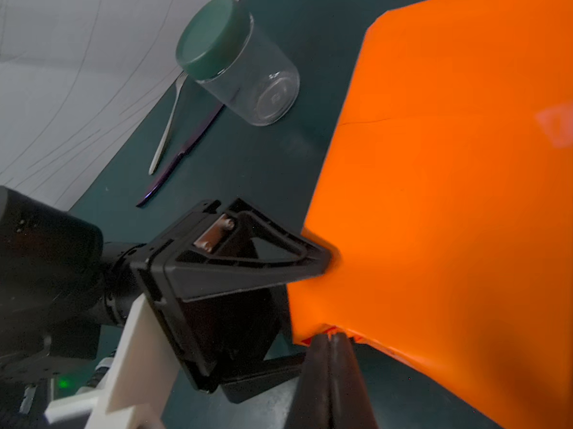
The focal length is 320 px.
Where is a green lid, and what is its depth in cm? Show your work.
Location: (212, 38)
Endpoints: (186, 72), (240, 4)
Size in the image = √((240 - 186)² + (72 - 4)²) = 87 px
Actual size ≈ 7.9 cm
Depth = focal length × actual size / size in the image = 320 × 7.9 / 87 = 29.1 cm
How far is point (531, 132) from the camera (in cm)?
15.3
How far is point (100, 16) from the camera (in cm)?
51.2
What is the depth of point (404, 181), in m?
0.175
